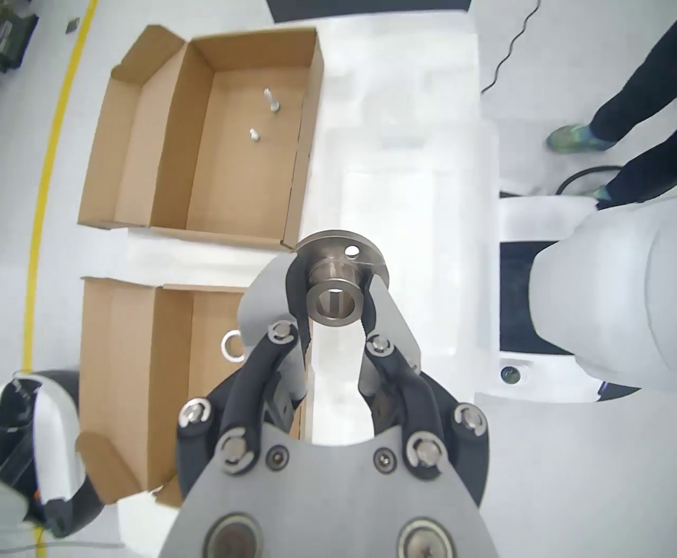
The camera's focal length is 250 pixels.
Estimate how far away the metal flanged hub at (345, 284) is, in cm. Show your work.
Physical size ≈ 4.7 cm
Edge pixels: (334, 230), (354, 321)
Apparent size = √((354 - 334)² + (321 - 230)²) = 93 px
Distance from the camera = focal length · physical size / apparent size = 250 · 4.7 / 93 = 12.6 cm
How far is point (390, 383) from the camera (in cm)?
7.9
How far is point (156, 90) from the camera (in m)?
0.429
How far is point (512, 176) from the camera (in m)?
1.029
